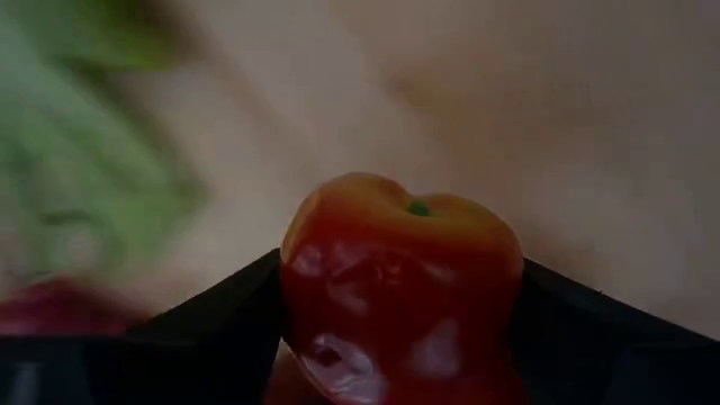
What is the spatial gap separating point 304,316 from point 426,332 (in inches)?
1.10

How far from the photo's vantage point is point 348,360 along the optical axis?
0.271 feet

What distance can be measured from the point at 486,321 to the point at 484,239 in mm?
18

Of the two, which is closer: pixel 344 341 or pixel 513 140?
pixel 344 341

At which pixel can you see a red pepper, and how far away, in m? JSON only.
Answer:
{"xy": [402, 286], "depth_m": 0.076}

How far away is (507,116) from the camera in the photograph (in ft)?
0.44

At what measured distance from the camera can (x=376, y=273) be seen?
3.02 inches

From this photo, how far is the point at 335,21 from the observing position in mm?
137

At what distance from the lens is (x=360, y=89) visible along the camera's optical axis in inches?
5.70

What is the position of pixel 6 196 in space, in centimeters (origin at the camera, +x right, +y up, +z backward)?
(-22.2, 0.6, -22.5)

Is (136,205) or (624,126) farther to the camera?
(136,205)

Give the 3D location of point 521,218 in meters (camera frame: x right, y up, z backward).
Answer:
(0.065, -0.005, -0.149)

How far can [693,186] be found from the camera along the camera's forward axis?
0.419 ft

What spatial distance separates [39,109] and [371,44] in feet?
0.48

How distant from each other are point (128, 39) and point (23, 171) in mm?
109

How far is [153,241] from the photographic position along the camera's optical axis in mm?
209

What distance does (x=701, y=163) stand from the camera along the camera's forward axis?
0.12 metres

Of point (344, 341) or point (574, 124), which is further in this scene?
point (574, 124)
